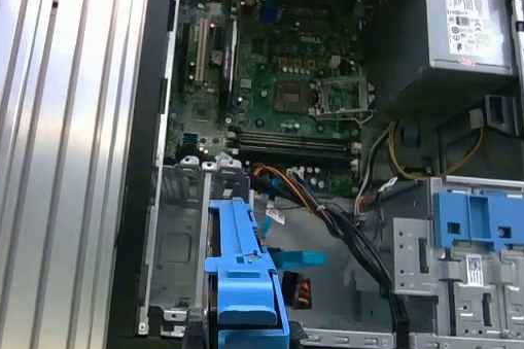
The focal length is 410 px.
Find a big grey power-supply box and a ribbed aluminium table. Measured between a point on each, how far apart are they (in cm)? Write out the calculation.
Big grey power-supply box: pixel (463, 25), depth ~ 38.0 cm
Ribbed aluminium table: pixel (42, 189), depth ~ 48.3 cm
Difference in the image plane ~ 46.5 cm
Depth difference = 48.3 - 38.0 = 10.3 cm
Total distance = sqrt(difference in the image plane**2 + depth difference**2) = sqrt(46.5**2 + 10.3**2) = 47.6 cm
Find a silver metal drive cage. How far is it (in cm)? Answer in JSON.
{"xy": [179, 240], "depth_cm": 47.6}
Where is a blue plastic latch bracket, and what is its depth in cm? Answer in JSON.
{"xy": [484, 224], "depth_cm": 32.8}
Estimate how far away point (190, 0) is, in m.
0.528
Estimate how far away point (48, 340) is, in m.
0.446
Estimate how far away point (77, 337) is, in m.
0.447
